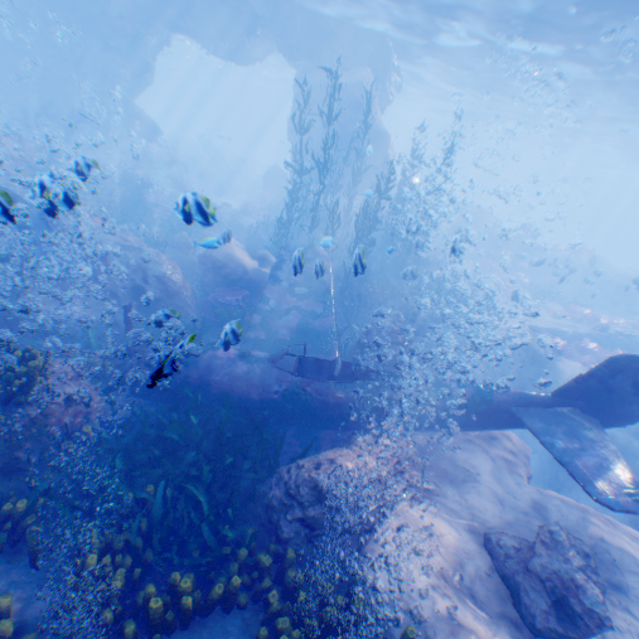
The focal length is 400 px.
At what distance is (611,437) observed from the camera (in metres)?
13.8

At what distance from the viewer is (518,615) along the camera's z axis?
537cm

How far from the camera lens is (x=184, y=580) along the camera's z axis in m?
4.89

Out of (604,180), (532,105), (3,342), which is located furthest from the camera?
(604,180)

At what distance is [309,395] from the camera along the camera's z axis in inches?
322

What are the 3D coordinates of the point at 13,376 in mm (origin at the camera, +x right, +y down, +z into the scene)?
(-4584, 867, 6193)

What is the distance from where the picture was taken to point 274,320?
37.7 ft

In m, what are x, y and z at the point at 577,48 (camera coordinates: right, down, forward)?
(12.38, -12.90, 19.27)

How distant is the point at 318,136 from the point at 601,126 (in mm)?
25191

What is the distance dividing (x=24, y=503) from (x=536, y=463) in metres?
16.9

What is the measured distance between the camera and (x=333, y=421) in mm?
8383

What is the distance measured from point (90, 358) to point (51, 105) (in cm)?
2542

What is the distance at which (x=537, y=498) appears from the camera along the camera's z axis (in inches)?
290

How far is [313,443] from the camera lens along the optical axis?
834cm

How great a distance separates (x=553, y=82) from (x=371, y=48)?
1176 centimetres

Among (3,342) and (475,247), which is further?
(475,247)

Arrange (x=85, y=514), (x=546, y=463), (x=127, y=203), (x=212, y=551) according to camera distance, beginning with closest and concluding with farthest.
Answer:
(x=212, y=551) < (x=85, y=514) < (x=546, y=463) < (x=127, y=203)

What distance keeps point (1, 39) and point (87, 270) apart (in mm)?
23763

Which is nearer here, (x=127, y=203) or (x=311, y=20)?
(x=127, y=203)

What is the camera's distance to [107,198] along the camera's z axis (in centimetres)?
1900

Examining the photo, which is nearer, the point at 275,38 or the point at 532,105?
the point at 275,38

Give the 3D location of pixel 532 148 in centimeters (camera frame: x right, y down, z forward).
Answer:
(3109, -2480, 5843)

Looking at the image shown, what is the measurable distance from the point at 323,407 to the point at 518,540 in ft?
13.3
